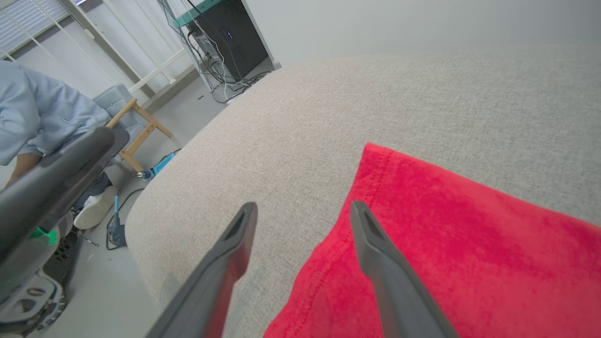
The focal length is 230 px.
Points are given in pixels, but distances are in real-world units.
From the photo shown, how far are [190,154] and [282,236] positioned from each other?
29.7 cm

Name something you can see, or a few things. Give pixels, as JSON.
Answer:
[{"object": "light blue sleeve", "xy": [19, 119]}, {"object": "red cloth", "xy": [469, 244]}]

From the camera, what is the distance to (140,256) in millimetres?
298

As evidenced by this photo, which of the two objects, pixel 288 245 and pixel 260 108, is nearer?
pixel 288 245

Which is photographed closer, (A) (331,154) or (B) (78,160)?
(B) (78,160)

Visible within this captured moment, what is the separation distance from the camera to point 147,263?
27.9 cm

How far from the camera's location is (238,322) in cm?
17.3

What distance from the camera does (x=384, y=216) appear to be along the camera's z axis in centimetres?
13.3

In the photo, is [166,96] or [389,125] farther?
[166,96]

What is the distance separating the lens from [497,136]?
0.574 ft

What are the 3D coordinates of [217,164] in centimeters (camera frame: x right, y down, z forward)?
(-12.0, -0.6, 34.3)

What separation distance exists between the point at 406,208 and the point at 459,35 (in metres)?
0.561

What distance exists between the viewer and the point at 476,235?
0.115m

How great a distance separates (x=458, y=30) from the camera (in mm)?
485

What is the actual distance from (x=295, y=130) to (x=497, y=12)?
0.471 meters

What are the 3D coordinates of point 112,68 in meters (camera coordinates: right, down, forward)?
(-2.101, -1.131, 2.551)

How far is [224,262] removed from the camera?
70mm

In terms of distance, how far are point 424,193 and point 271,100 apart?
0.348 metres
